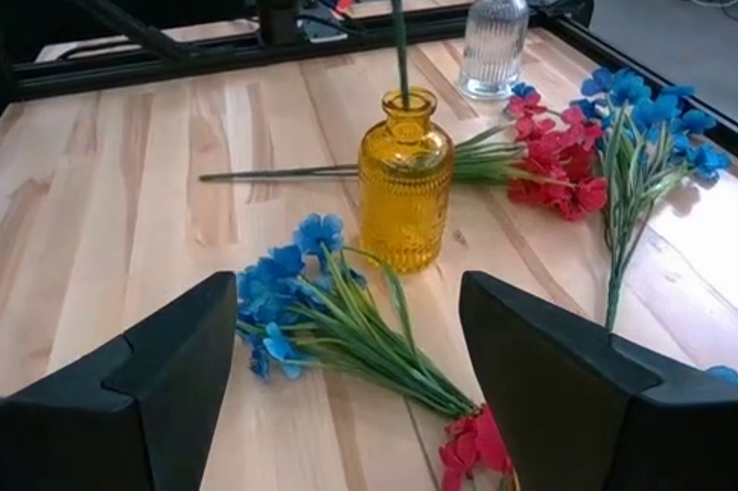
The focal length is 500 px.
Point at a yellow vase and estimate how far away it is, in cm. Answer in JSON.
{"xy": [405, 155], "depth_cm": 31.2}
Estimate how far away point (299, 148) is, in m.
0.498
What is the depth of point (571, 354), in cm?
7.0
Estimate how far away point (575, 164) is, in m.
0.404
